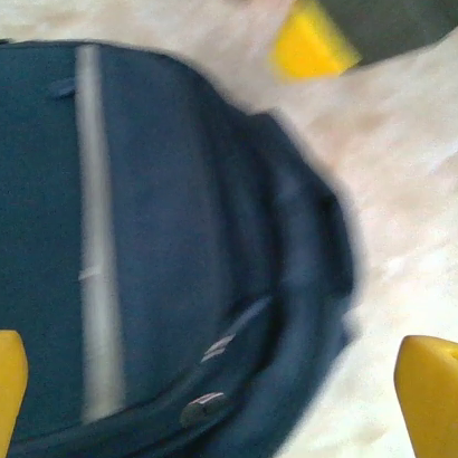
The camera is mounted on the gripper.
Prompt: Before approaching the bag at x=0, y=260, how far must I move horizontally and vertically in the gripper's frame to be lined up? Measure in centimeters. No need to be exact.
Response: It's 10 centimeters left and 4 centimeters down.

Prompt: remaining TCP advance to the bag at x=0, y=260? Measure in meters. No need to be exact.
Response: About 0.10 meters along the axis.

